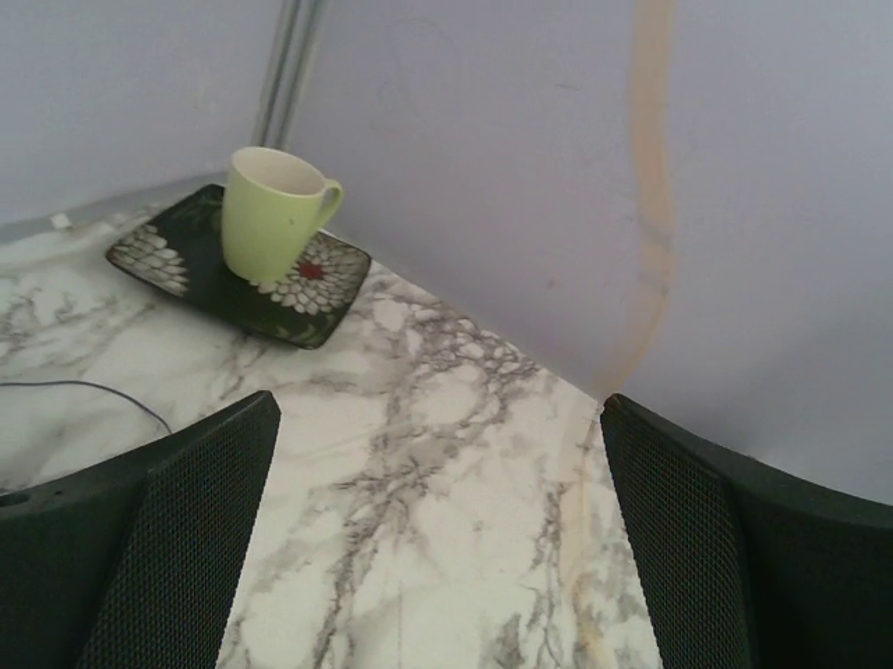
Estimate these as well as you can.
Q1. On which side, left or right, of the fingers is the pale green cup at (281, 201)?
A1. left

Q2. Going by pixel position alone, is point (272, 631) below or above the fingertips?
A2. below

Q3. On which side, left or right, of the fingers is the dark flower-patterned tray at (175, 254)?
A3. left

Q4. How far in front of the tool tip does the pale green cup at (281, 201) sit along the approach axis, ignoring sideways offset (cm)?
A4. 29.2

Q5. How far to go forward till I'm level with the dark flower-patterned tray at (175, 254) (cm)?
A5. 29.2

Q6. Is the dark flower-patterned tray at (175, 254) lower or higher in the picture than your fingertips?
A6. higher

